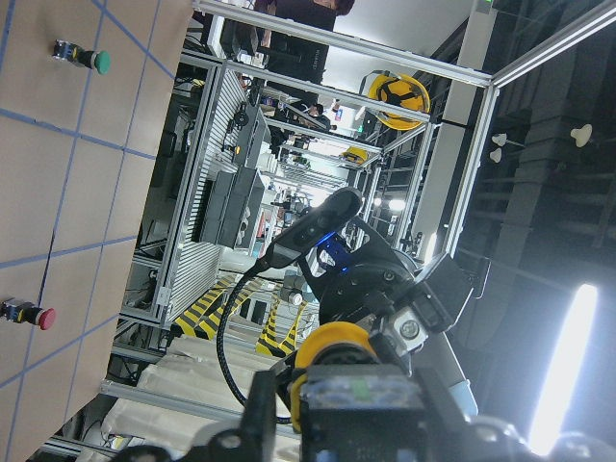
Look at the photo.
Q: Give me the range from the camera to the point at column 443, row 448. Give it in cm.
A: Depth: 12.8 cm.
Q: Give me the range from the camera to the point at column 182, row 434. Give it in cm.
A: Depth: 231.2 cm.
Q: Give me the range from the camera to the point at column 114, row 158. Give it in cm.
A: Depth: 103.6 cm.
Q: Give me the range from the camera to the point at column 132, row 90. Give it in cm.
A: Depth: 103.8 cm.
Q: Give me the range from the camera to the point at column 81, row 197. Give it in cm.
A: Depth: 92.8 cm.
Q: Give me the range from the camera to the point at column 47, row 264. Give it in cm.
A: Depth: 86.2 cm.
